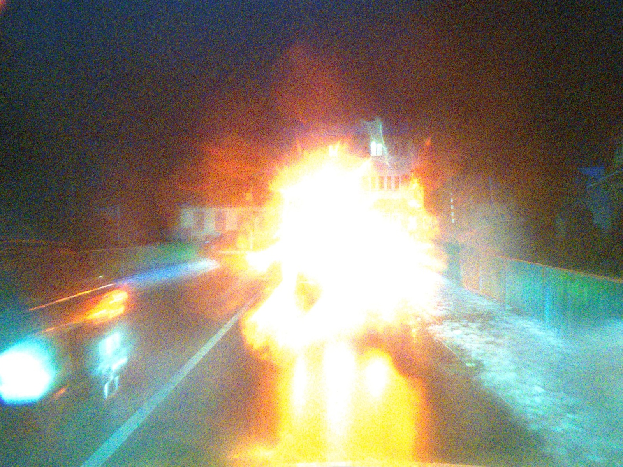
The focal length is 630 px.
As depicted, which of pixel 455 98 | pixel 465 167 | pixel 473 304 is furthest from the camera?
pixel 465 167

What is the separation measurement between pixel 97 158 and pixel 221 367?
28.5 metres

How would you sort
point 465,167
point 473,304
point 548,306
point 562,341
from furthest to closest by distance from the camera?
1. point 465,167
2. point 473,304
3. point 548,306
4. point 562,341

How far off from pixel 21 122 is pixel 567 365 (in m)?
30.7

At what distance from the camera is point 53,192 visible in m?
29.0

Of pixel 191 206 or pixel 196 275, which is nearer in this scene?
pixel 196 275

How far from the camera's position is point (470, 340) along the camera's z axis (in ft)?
28.2

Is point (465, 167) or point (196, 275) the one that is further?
point (465, 167)

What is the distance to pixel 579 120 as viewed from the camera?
19184 mm

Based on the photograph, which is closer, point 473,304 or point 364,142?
point 473,304

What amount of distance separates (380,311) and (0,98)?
24292mm

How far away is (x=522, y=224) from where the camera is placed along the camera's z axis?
22.1 metres

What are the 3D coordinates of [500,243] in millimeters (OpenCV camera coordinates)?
(6692, 352, 21973)

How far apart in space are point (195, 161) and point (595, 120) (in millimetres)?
64556

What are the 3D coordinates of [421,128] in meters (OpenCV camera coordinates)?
(3.90, -3.57, 22.15)

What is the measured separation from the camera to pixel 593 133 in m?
19.4

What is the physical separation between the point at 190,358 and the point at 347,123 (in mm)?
57668

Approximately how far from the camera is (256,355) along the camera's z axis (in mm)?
7848

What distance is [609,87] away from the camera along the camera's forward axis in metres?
20.4

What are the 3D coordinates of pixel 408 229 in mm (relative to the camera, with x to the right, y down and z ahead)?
(5897, -259, 38130)

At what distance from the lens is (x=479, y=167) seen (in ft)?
85.5

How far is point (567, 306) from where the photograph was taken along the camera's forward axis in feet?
28.6

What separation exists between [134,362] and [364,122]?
5937 centimetres
